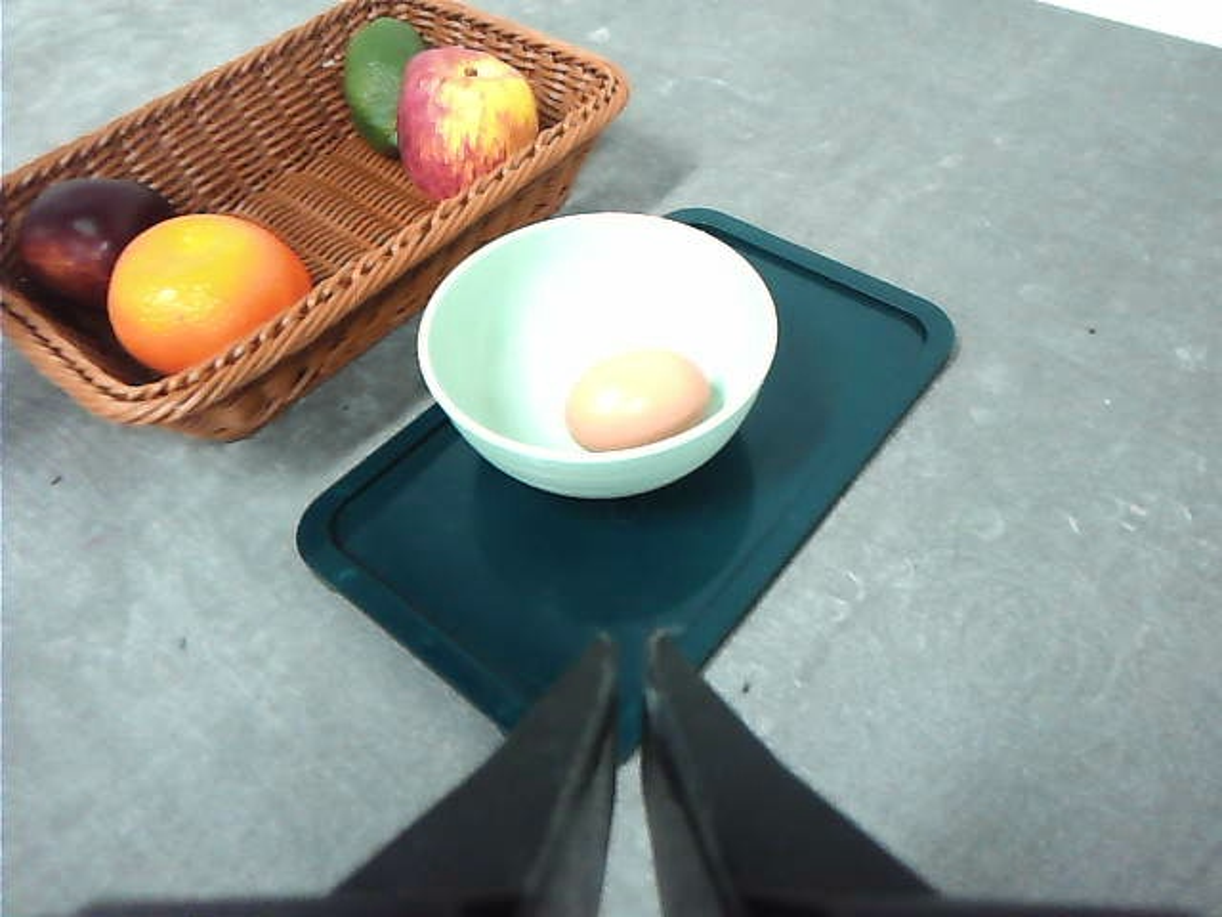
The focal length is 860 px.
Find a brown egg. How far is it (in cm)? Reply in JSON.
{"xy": [642, 396], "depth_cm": 32.1}
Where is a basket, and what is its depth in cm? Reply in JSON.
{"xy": [256, 142], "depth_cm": 45.9}
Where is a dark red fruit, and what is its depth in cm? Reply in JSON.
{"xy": [79, 224], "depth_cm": 36.7}
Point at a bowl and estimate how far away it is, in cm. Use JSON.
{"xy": [569, 291], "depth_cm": 37.3}
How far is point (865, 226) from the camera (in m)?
0.447
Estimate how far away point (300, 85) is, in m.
0.467
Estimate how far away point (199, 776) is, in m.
0.286
